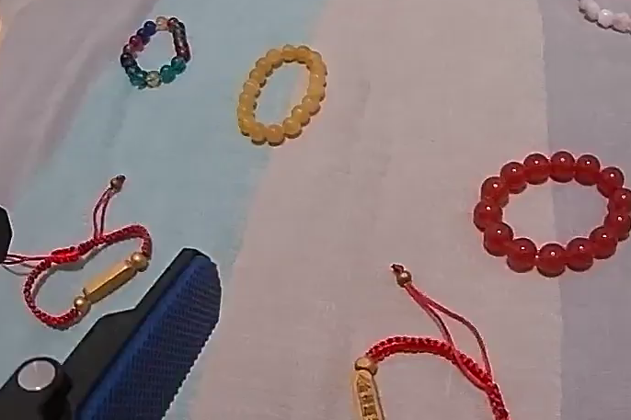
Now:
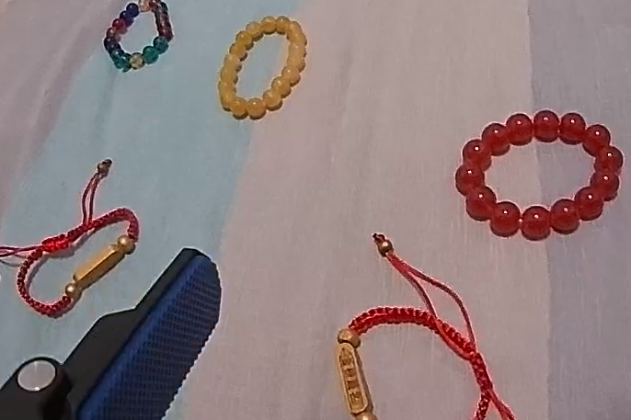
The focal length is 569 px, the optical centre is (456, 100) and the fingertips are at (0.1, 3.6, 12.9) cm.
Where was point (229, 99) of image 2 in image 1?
[248, 124]
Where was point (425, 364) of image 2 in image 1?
[441, 392]
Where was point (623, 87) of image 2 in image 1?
out of view
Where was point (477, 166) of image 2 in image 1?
[495, 203]
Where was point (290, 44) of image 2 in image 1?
[310, 74]
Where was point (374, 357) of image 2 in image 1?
[391, 385]
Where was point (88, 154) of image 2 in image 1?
[100, 168]
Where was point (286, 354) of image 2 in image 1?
[299, 375]
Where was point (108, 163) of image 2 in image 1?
[122, 178]
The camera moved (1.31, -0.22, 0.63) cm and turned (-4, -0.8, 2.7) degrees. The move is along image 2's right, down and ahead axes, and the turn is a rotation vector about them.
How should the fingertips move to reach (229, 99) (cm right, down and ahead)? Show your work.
Match in image 1: (248, 124)
Lens distortion: large, but it has little effect on this depth
Corrected for the turn = (248, 124) rotated by (4, 0.8, -2.7) degrees = (258, 94)
Shift in x = 258 − 229 = 29 px
Pixels from centre = 258 − 456 = -198 px
Depth = (focal length × move right − pixels from centre × move ahead) / shift = (569 × 1.31 − (-198) × 0.63) / 29 = (745.39 − (-124.74)) / 29 = 870.13 / 29 = 30.0 cm
Right of the camera ≈ -12.7 cm
Down from the camera ≈ 0.0 cm
From the fingertips = (right, down, depth) − fingertips = (-12.7, 0.0, 30.0) − (0.1, 3.6, 12.9) = (-12.8, -3.6, 17.1) cm
Is that point where the fingertips would close? no
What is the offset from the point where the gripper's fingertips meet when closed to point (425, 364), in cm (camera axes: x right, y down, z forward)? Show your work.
Match in image 1: (441, 392)
Lens distortion: large, but it has little effect on this depth
Corrected for the turn = (441, 392) rotated by (4, 0.8, -2.7) degrees = (462, 344)
Shift in x = 462 − 425 = 37 px
Pixels from centre = 462 − 456 = 6 px
Depth = (focal length × move right − pixels from centre × move ahead) / shift = (569 × 1.31 − 6 × 0.63) / 37 = (745.39 − 3.78) / 37 = 741.61 / 37 = 20.0 cm
Right of the camera ≈ -1.2 cm
Down from the camera ≈ 10.1 cm
From the fingertips = (right, down, depth) − fingertips = (-1.2, 10.1, 20.0) − (0.1, 3.6, 12.9) = (-1.3, 6.5, 7.1) cm
Is that point where the fingertips would close? no
